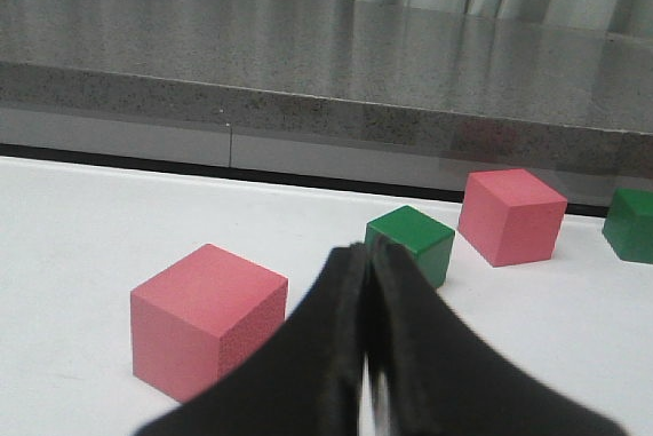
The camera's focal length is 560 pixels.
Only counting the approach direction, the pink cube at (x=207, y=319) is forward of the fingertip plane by 14.6 cm.
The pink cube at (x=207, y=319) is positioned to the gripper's left.
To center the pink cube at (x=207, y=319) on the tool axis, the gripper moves 7.9 cm to the left and 10.9 cm down.
